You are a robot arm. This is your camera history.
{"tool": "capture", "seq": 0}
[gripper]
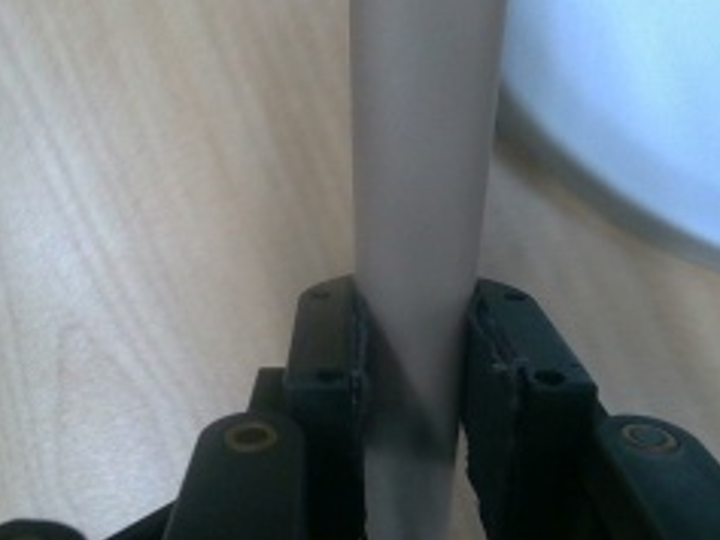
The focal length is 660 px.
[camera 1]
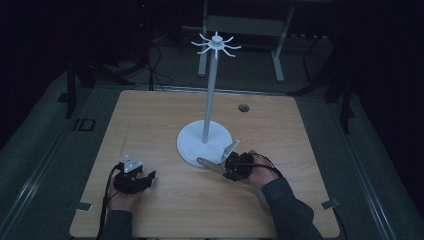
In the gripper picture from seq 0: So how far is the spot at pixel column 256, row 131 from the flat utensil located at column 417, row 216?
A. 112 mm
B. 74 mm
B.
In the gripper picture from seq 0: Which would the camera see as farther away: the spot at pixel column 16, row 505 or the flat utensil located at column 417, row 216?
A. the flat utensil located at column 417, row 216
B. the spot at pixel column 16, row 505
B.
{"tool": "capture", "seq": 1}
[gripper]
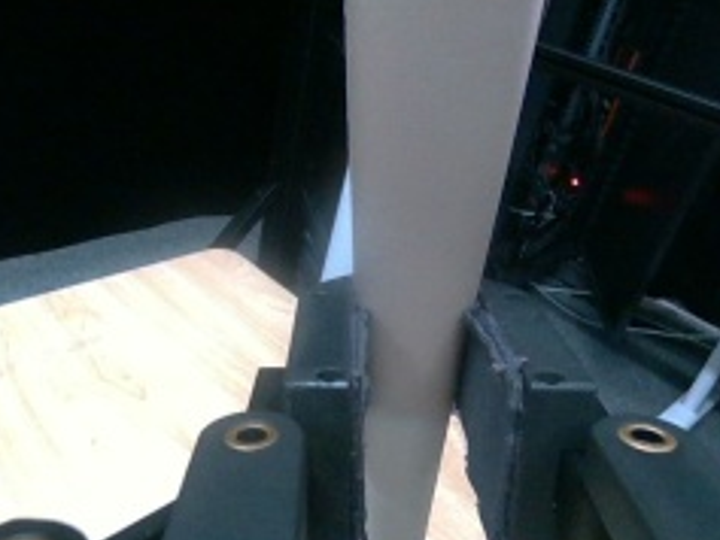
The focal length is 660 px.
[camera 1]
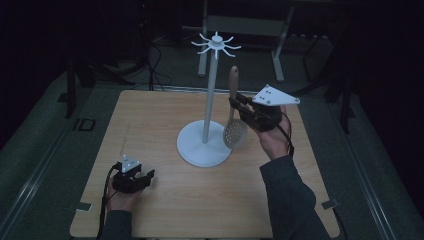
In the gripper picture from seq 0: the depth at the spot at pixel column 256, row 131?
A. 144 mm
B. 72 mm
A.
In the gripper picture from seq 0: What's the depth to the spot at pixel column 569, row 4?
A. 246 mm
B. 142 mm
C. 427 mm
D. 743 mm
B.
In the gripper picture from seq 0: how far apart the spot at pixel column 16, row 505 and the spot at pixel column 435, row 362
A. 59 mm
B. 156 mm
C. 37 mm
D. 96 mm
D.
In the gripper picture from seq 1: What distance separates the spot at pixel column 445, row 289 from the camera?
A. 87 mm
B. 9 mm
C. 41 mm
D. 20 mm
A.
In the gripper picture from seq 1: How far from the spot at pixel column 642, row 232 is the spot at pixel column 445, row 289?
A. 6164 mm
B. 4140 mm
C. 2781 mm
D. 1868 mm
D.
